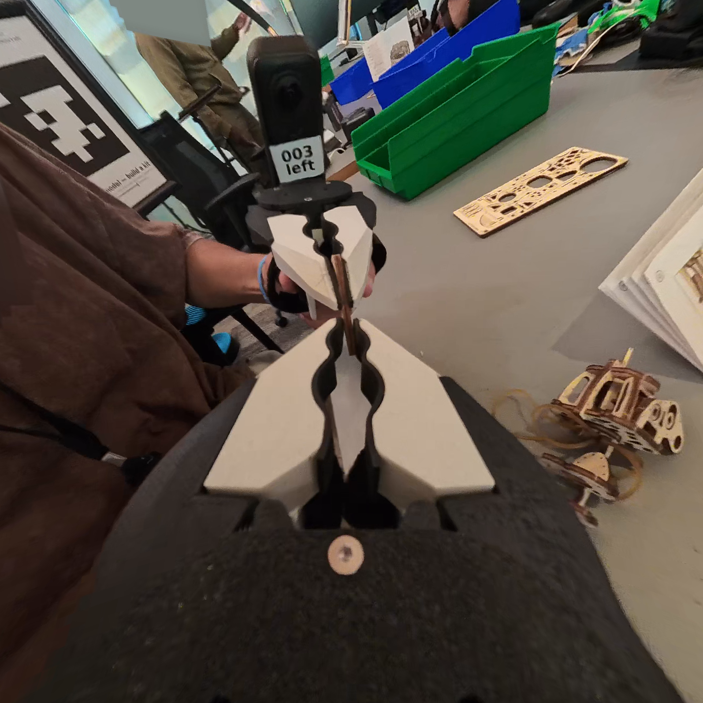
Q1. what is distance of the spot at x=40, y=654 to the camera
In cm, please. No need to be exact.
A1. about 19 cm

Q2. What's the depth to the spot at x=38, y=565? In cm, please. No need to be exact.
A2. about 21 cm

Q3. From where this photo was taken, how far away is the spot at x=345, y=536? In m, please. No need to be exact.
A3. about 0.05 m

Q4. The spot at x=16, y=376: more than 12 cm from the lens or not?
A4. yes

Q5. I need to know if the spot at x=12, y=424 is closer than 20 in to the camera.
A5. yes

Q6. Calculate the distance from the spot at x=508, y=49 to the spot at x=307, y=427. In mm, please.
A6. about 738 mm

